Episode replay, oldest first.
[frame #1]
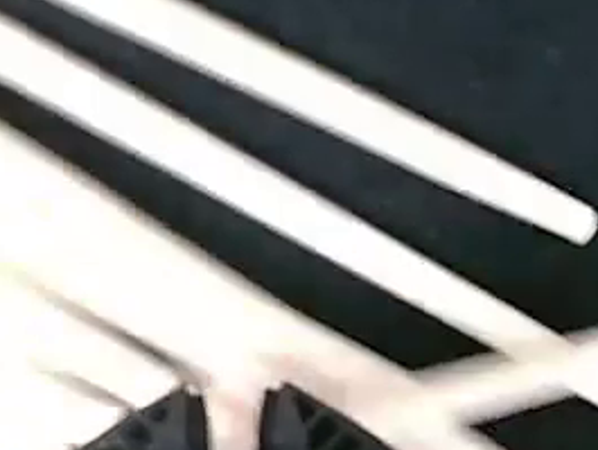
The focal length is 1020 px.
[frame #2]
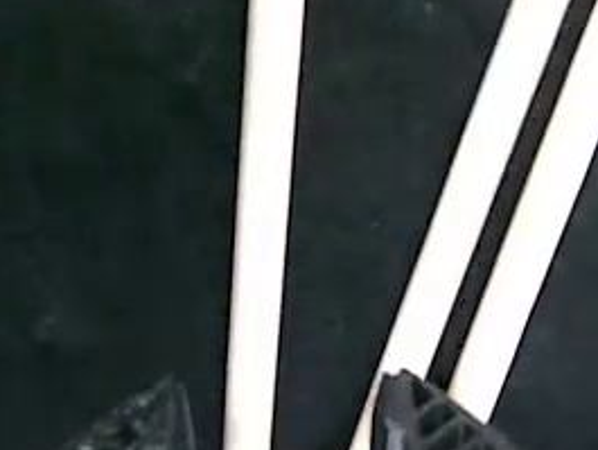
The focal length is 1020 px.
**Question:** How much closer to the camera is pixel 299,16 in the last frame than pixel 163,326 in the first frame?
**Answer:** 21 mm

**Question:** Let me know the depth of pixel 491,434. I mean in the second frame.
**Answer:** 112 mm

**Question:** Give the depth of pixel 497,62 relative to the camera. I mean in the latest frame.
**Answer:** 123 mm

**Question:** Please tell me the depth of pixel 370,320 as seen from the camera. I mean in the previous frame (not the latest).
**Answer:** 142 mm

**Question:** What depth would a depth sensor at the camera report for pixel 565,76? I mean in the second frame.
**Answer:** 124 mm

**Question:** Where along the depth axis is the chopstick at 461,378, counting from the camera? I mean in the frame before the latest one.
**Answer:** 144 mm

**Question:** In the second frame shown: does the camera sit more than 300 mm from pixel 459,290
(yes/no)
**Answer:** no

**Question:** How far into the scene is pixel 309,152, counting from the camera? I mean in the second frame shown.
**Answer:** 124 mm

